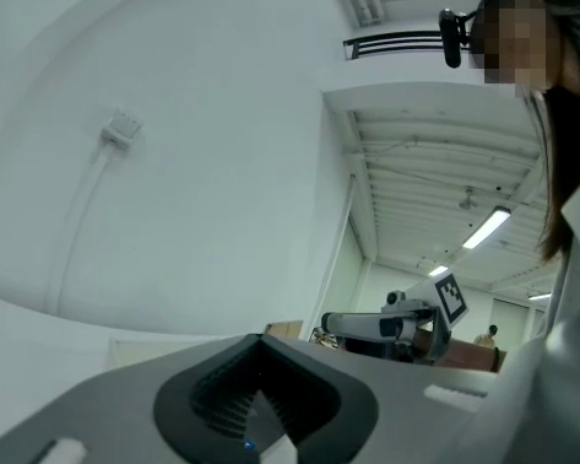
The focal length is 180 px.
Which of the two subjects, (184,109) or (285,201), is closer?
(184,109)

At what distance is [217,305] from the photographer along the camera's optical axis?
0.73 m

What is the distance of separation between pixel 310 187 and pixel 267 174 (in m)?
0.50

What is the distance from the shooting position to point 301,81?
1030 millimetres

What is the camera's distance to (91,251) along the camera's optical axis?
308mm

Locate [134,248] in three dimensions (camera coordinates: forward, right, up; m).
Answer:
(0.413, -0.440, -0.043)

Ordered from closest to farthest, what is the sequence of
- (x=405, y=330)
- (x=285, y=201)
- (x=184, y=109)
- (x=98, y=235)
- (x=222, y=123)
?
(x=405, y=330)
(x=98, y=235)
(x=184, y=109)
(x=222, y=123)
(x=285, y=201)

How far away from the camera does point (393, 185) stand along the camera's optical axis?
8.405 ft

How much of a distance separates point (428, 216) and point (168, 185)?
3.63m

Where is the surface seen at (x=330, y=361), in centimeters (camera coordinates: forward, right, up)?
(7.3, 2.0, -5.8)

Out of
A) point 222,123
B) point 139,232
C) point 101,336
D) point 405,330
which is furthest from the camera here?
point 222,123

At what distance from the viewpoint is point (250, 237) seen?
0.85 metres

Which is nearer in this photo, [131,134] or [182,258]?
[131,134]

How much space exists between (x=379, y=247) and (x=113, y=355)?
544.4cm

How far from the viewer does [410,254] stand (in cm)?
454.7

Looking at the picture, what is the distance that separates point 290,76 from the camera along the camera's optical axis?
3.037 ft

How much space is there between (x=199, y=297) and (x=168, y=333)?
0.18 m

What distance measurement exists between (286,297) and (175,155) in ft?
3.65

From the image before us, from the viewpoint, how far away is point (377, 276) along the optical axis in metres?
5.46

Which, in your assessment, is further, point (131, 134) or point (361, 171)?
point (361, 171)

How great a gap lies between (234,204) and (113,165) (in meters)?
0.46

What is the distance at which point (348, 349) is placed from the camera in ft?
0.68

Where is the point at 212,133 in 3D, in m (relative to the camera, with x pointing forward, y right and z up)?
(0.587, -0.265, 0.361)
